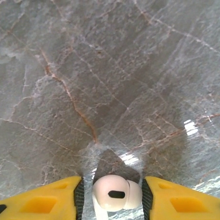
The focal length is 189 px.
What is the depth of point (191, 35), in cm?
6.5
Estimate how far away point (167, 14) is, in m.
0.062
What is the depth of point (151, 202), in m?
0.073
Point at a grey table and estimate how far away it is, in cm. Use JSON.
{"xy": [101, 72], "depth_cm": 7.1}
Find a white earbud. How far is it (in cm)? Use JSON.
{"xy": [113, 193], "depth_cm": 8.2}
